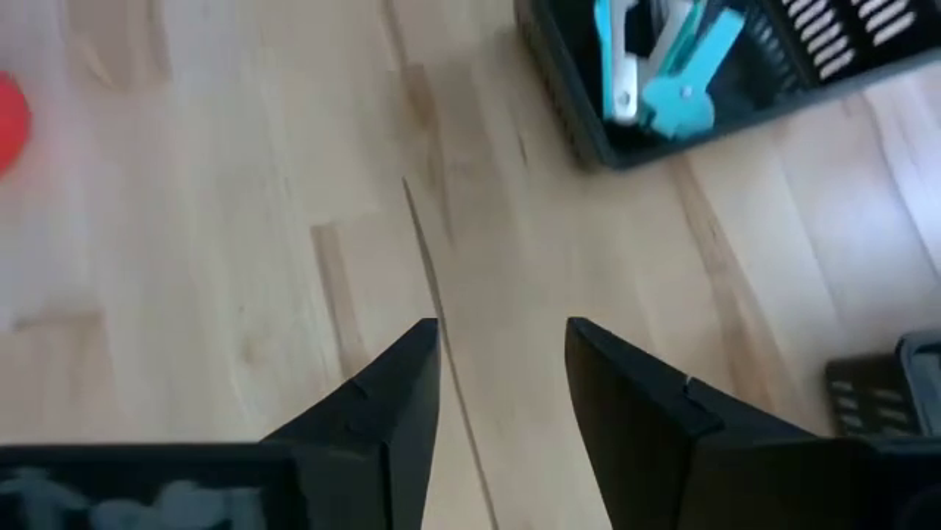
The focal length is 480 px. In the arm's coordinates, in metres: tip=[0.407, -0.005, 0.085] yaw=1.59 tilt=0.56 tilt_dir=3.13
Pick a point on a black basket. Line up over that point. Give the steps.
Black basket: pixel (818, 46)
Spot straight below the gripper: (488, 351)
Offset right in the picture: about 0.157 m
Offset up in the picture: about 0.142 m
Picture right, in the arm's axes = (cos(yaw), sin(yaw)) = (cos(1.59), sin(1.59)) = (-0.019, 1.000)
Picture up, in the arm's axes = (-sin(yaw), cos(yaw)) = (-1.000, -0.019)
Move = offset right * picture right + offset up * picture up = 0.157 * (-0.019, 1.000) + 0.142 * (-1.000, -0.019) = (-0.145, 0.154) m
Target = tip + move = (0.407, -0.005) + (-0.145, 0.154) = (0.262, 0.149) m
Length of the move = sqrt((-0.145)^2 + 0.154^2) = 0.212 m
Lined up to begin with (within 0.02 m)? 0.212 >= 0.02, so no
